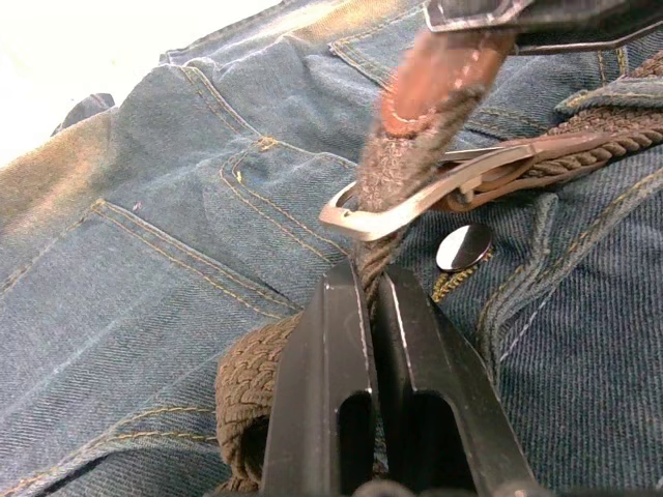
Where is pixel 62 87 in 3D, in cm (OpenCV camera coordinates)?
(-22.8, -13.6, 34.0)

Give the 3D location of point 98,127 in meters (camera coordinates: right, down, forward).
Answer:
(-0.139, -0.072, 0.242)

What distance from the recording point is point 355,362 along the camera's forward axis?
62 mm

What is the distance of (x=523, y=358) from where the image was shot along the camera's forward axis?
8.9 centimetres

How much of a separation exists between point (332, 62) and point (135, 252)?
163mm

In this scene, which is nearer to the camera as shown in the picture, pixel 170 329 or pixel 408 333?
pixel 408 333

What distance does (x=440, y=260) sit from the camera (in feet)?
0.358

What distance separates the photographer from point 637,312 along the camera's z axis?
88 millimetres

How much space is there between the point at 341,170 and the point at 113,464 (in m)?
0.122

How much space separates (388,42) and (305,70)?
0.183 feet

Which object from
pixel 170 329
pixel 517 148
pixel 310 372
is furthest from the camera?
pixel 170 329

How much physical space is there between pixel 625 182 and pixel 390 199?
0.231 feet

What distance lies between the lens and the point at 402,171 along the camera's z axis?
0.241 ft

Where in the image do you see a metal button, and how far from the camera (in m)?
[464, 246], 0.109 m

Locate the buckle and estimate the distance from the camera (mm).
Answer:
[415,196], 75 mm

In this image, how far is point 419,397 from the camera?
0.194 feet

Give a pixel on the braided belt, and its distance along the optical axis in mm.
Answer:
(250,373), 82 mm

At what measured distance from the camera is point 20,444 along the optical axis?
0.118m

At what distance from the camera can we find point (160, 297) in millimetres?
150

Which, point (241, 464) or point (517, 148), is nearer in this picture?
point (241, 464)
